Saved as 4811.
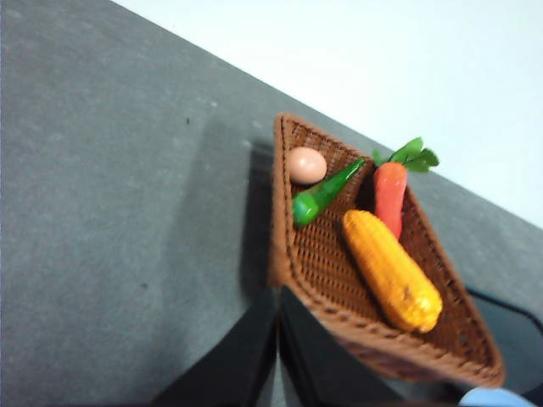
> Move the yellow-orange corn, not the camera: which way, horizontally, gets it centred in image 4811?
left
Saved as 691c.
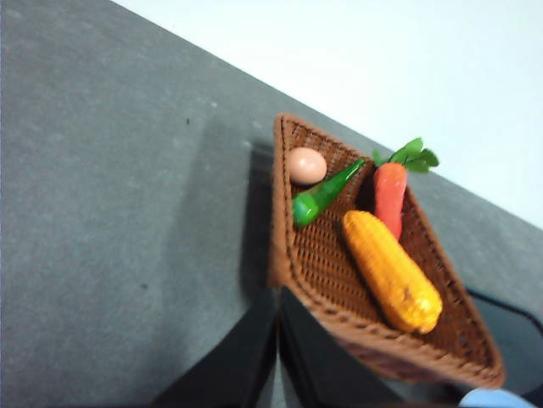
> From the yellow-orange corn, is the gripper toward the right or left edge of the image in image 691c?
left
